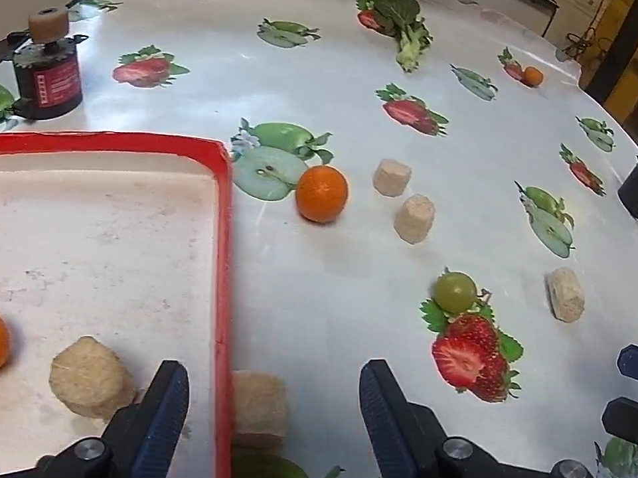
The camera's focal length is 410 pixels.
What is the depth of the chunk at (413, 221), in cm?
27.6
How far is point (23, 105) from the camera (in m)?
0.277
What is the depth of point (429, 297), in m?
0.249
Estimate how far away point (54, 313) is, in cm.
19.9
